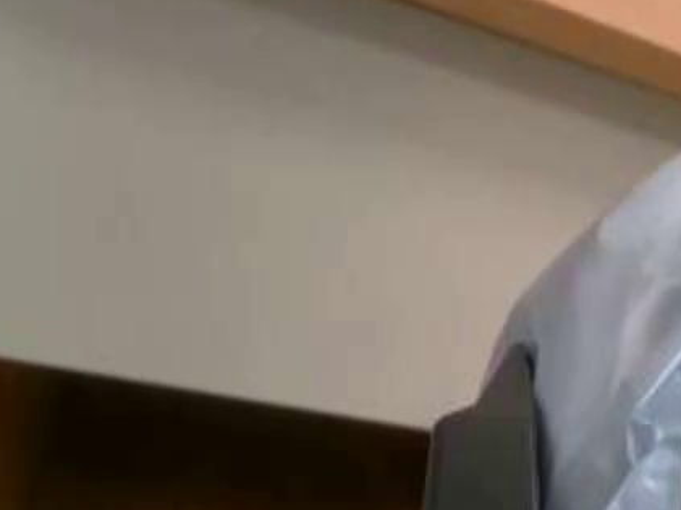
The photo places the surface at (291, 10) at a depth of 29.7 centimeters.
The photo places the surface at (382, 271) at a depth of 33.9 centimeters.
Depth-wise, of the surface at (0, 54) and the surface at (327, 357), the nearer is the surface at (0, 54).
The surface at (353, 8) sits 29.6 centimeters from the camera.
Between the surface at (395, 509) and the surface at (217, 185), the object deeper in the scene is the surface at (395, 509).
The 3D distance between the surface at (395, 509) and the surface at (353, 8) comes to 42.4 centimeters.
